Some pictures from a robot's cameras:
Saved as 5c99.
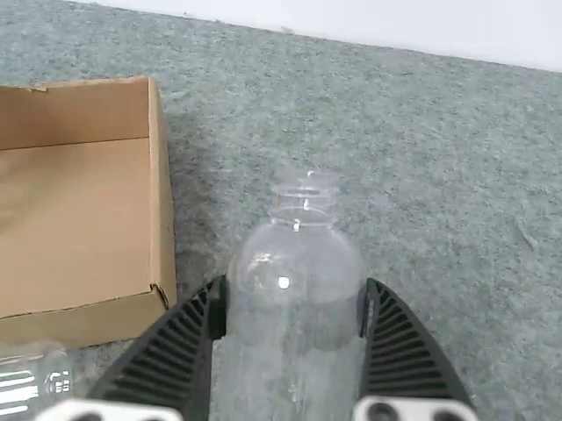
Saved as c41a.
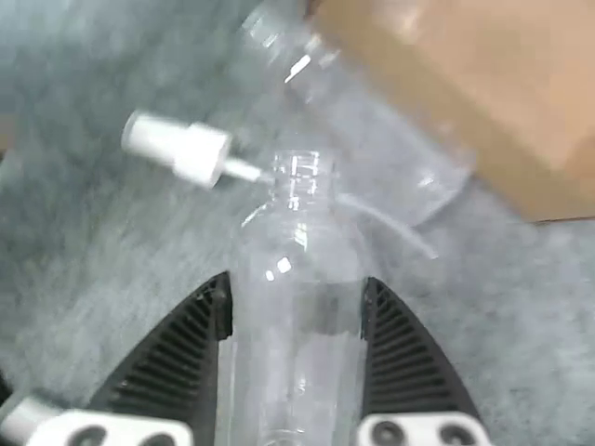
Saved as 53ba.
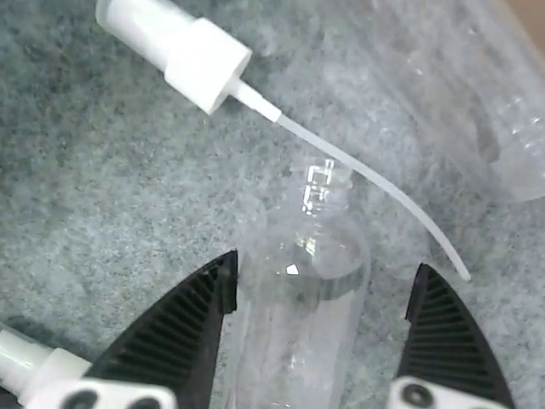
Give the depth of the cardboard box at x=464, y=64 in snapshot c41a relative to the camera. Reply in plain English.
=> Looks like 182 millimetres.
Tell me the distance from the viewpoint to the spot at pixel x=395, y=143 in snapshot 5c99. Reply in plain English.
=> The camera is 280 millimetres from the spot at pixel x=395, y=143 in snapshot 5c99.
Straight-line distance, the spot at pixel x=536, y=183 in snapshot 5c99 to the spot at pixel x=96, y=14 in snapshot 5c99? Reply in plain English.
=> My estimate is 385 millimetres.
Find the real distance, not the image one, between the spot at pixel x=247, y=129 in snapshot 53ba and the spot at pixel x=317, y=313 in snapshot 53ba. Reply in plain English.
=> approx 79 millimetres
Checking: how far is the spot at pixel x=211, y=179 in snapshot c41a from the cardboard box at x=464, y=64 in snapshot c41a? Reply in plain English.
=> Somewhere around 123 millimetres.
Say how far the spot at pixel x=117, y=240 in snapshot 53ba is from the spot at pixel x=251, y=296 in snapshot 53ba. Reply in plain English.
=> Around 57 millimetres, point to point.
